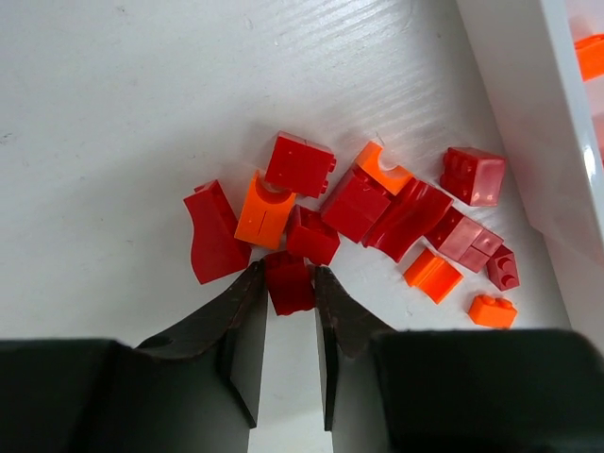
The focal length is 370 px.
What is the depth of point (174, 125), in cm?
13.0
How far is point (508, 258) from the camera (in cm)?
14.2
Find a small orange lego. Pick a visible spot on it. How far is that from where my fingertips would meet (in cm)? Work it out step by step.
Where the fingertips would meet: at (290, 272), depth: about 14.9 cm
Small orange lego: at (489, 311), depth: about 15.3 cm
Ahead = object depth - fingertip depth = 15.3 - 14.9 = 0.4 cm
Right of the fingertips: about 8.3 cm
Down from the fingertips: about 1.7 cm
Distance = sqrt(ahead^2 + right^2 + down^2) = sqrt(0.4^2 + 8.3^2 + 1.7^2) = 8.5 cm
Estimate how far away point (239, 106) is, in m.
0.13
